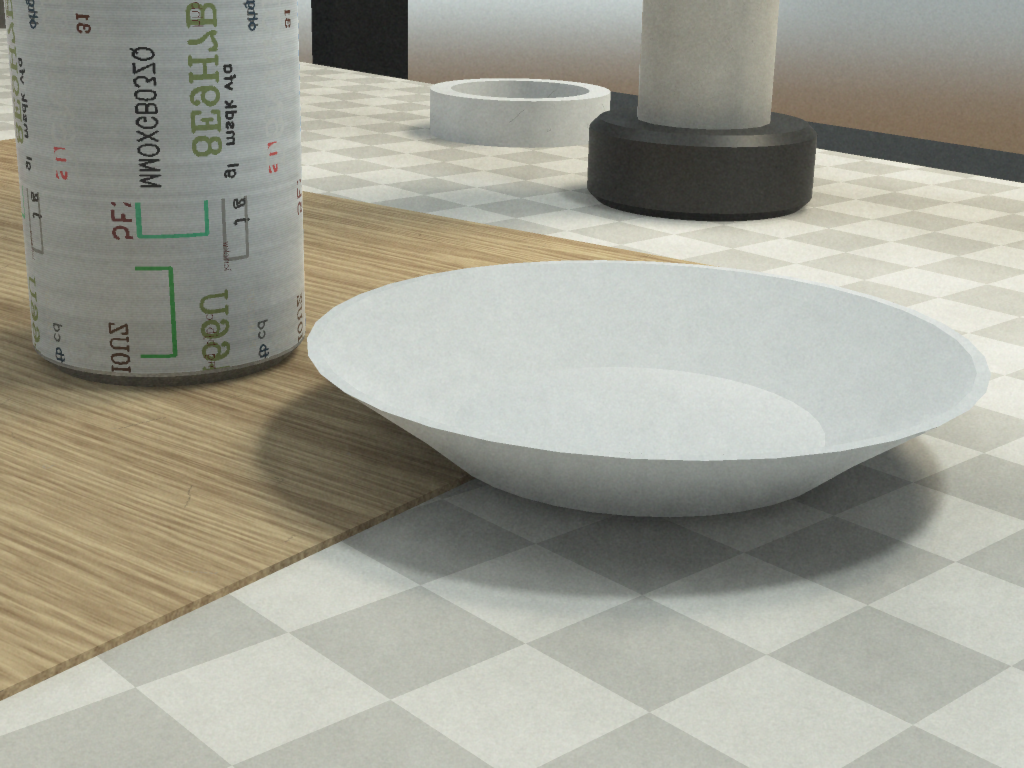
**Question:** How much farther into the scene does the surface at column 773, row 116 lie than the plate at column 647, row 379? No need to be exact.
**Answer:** Just about 10 inches.

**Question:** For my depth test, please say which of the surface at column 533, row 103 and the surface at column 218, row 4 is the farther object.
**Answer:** The farther one is the surface at column 533, row 103.

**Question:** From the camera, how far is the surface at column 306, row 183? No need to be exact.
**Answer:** I'd say 26 inches.

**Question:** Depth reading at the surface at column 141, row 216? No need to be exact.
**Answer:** The camera is 14 inches from the surface at column 141, row 216.

